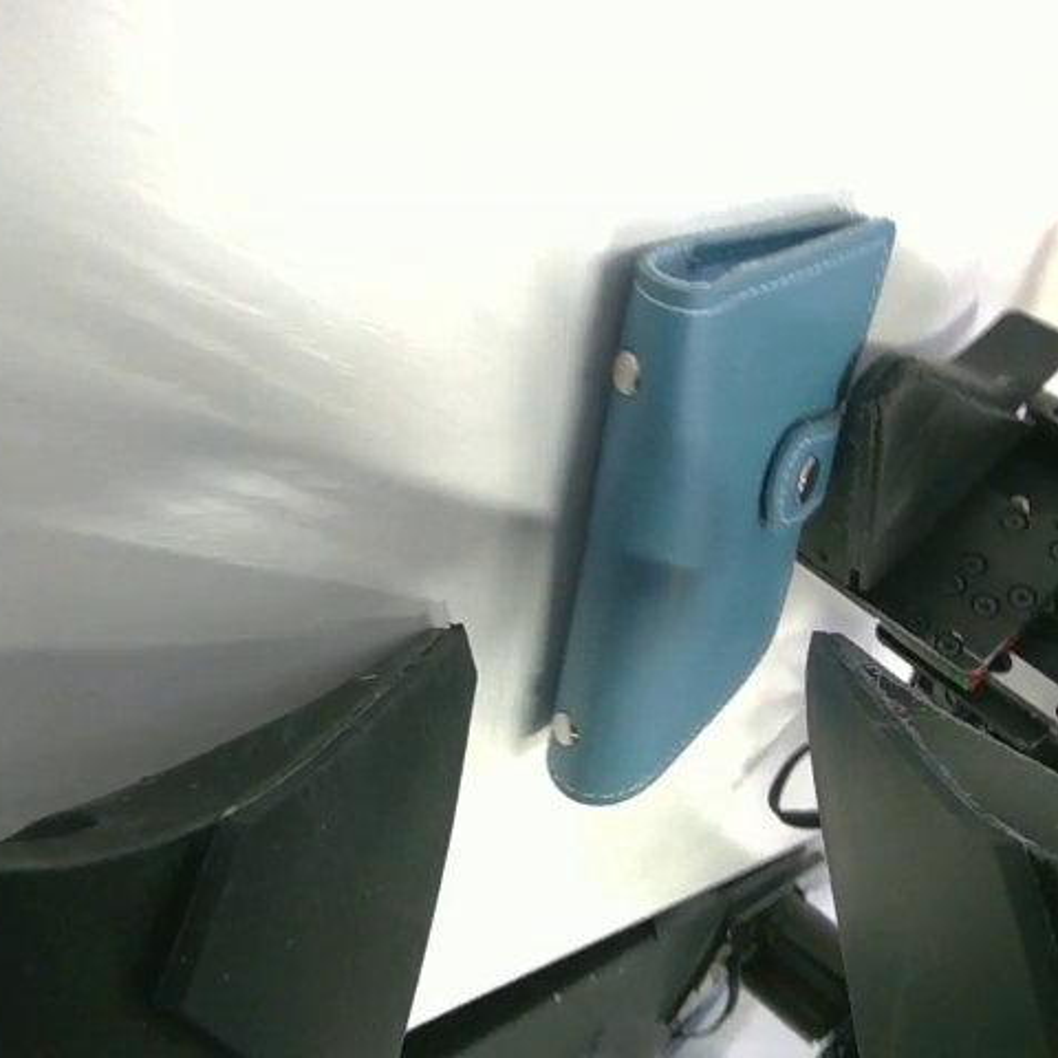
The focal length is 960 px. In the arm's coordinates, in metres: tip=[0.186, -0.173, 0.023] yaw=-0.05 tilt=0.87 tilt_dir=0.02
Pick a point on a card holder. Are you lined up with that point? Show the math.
Card holder: at (754, 296)
Where the gripper would land, going straight down: (530, 568)
Error right in the image ≈ 0.037 m
Error up in the image ≈ 0.041 m
Image right, in the arm's axes = (cos(yaw), sin(yaw)) = (cos(-0.05), sin(-0.05)) = (0.999, -0.050)
Image up, in the arm's axes = (-sin(yaw), cos(yaw)) = (0.050, 0.999)
Move = error right × image right + error up × image up = 0.037 × (0.999, -0.050) + 0.041 × (0.050, 0.999) = (0.039, 0.039) m
New position = tip + move = (0.186, -0.173) + (0.039, 0.039) = (0.225, -0.134) m
Length of the move = √(0.039² + 0.039²) = 0.055 m
Lined up (within 0.02 m)? 0.055 ≥ 0.02, so no
